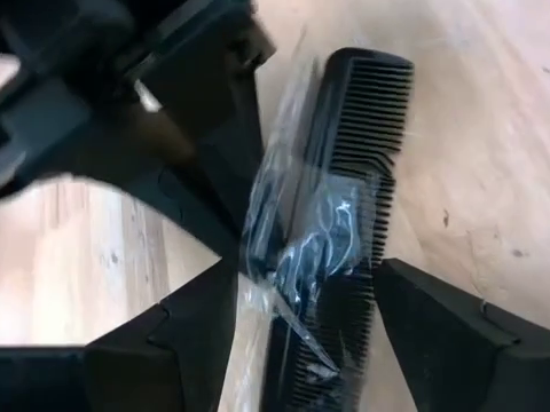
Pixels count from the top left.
- Range to the point at [493, 341]?
- 6 cm
- What's the length of the vector from the point at [100, 364] to the point at [61, 94]?
- 9 cm
- What is the distance between the point at [237, 17] and the point at [493, 341], measured point to point?
- 10 cm
